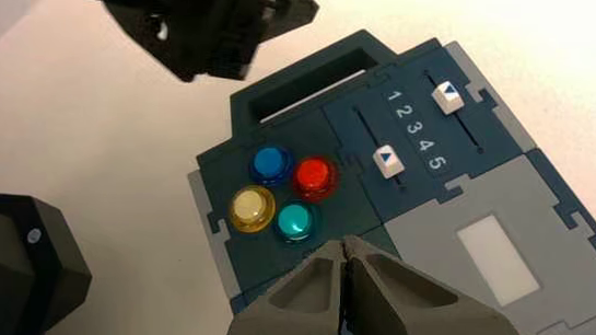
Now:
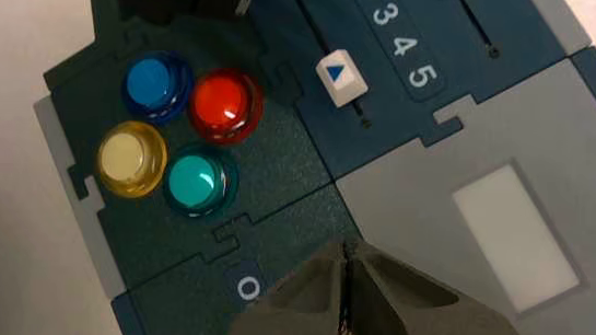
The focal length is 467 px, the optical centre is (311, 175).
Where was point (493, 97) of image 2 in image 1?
[480, 175]
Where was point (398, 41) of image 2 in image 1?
[422, 142]
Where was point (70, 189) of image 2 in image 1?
[207, 227]
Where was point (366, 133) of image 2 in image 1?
[403, 194]
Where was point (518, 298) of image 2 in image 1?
[502, 297]
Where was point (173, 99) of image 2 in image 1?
[282, 172]
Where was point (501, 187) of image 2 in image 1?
[487, 228]
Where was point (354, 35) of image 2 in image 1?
[396, 138]
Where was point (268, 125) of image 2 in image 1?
[342, 189]
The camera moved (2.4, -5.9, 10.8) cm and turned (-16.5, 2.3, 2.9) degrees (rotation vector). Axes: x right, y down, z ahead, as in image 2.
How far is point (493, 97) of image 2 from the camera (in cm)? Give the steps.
Same point in image 1: (480, 175)
Lens distortion: small
Without the rotation = (480, 175) rotated by (16.5, -2.3, -2.9) degrees = (462, 29)
Shift in y = 29 - 97 = -68 px
Pixels from centre = 29 - 175 = -146 px
Depth = (focal length * move down - pixels from centre * move ahead) / shift = (467 * (-5.9) - (-146) * 10.8) / (-68) = (-2755.3 - (-1576.8)) / (-68) = -1178.5 / (-68) = 17.3 cm
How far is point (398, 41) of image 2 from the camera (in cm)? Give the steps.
Same point in image 1: (422, 142)
Lens distortion: small
Without the rotation = (422, 142) rotated by (16.5, -2.3, -2.9) degrees = (403, -5)
Shift in y = -5 - 41 = -46 px
Pixels from centre = -5 - 175 = -180 px
Depth = (focal length * move down - pixels from centre * move ahead) / shift = (467 * (-5.9) - (-180) * 10.8) / (-46) = (-2755.3 - (-1944)) / (-46) = -811.3 / (-46) = 17.6 cm
